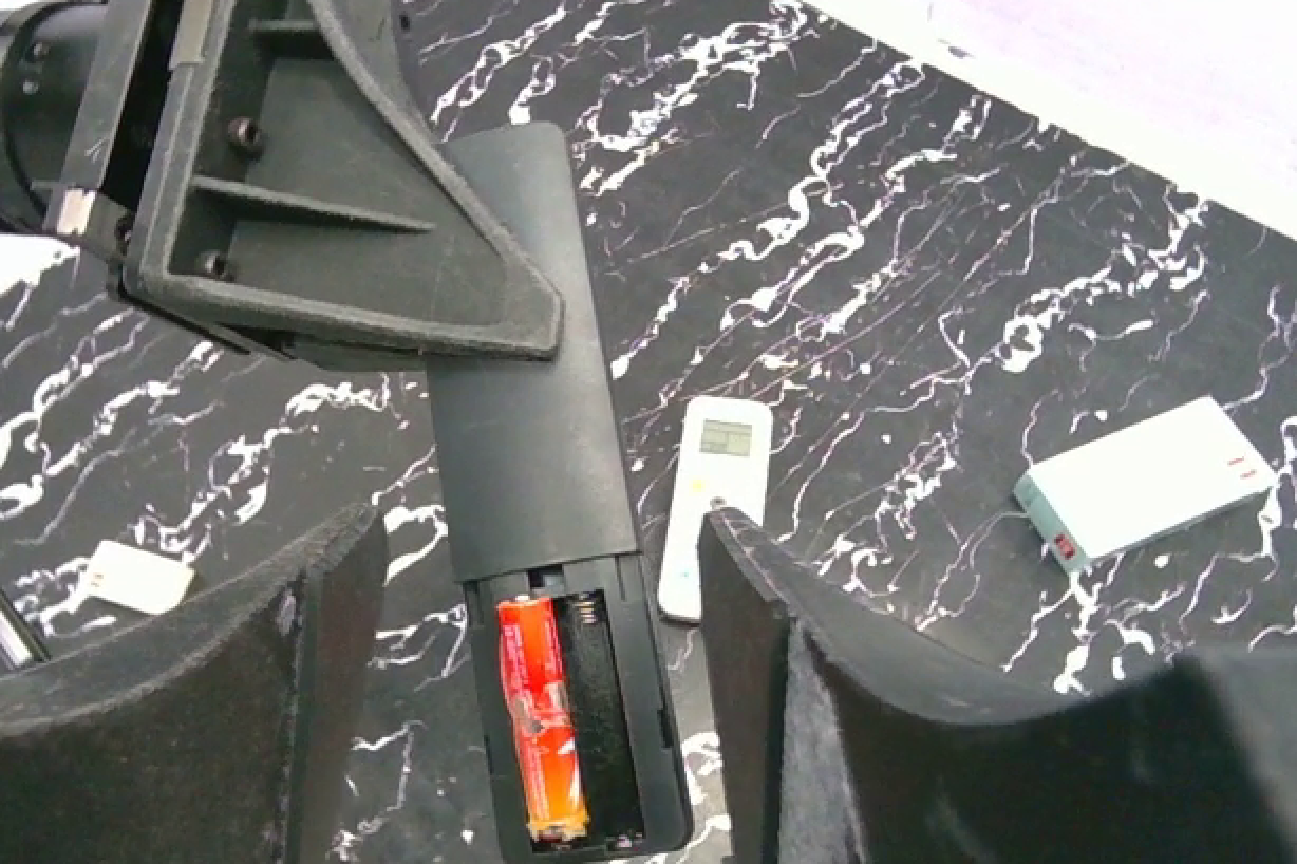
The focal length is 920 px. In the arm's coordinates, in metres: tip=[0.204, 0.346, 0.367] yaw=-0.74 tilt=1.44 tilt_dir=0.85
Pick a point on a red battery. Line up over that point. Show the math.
Red battery: pixel (535, 693)
Where the gripper would land: (561, 594)
Error right in the image ≈ -0.004 m
Error up in the image ≈ -0.019 m
Image right, in the arm's axes = (cos(yaw), sin(yaw)) = (cos(-0.74), sin(-0.74)) = (0.738, -0.674)
Image up, in the arm's axes = (-sin(yaw), cos(yaw)) = (0.674, 0.738)
Move = error right × image right + error up × image up = -0.004 × (0.738, -0.674) + (-0.019) × (0.674, 0.738) = (-0.016, -0.011) m
Target = tip + move = (0.204, 0.346) + (-0.016, -0.011) = (0.188, 0.335) m
Length of the move = √((-0.016)² + (-0.011)²) = 0.019 m
Lined up to begin with (within 0.02 m)? 0.019 < 0.02, so yes
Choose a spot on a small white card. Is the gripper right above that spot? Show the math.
Small white card: pixel (138, 577)
Where the gripper would land: (561, 594)
Error right in the image ≈ -0.282 m
Error up in the image ≈ 0.135 m
Image right, in the arm's axes = (cos(yaw), sin(yaw)) = (cos(-0.74), sin(-0.74)) = (0.738, -0.674)
Image up, in the arm's axes = (-sin(yaw), cos(yaw)) = (0.674, 0.738)
Move = error right × image right + error up × image up = -0.282 × (0.738, -0.674) + 0.135 × (0.674, 0.738) = (-0.117, 0.290) m
Target = tip + move = (0.204, 0.346) + (-0.117, 0.290) = (0.087, 0.636) m
Length of the move = √((-0.117)² + 0.290²) = 0.313 m
Lined up (within 0.02 m)? 0.313 ≥ 0.02, so no
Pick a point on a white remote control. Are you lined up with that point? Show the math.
White remote control: pixel (723, 465)
Where the gripper would land: (561, 594)
Error right in the image ≈ 0.052 m
Error up in the image ≈ 0.184 m
Image right, in the arm's axes = (cos(yaw), sin(yaw)) = (cos(-0.74), sin(-0.74)) = (0.738, -0.674)
Image up, in the arm's axes = (-sin(yaw), cos(yaw)) = (0.674, 0.738)
Move = error right × image right + error up × image up = 0.052 × (0.738, -0.674) + 0.184 × (0.674, 0.738) = (0.162, 0.101) m
Target = tip + move = (0.204, 0.346) + (0.162, 0.101) = (0.366, 0.447) m
Length of the move = √(0.162² + 0.101²) = 0.191 m
Lined up (within 0.02 m)? 0.191 ≥ 0.02, so no
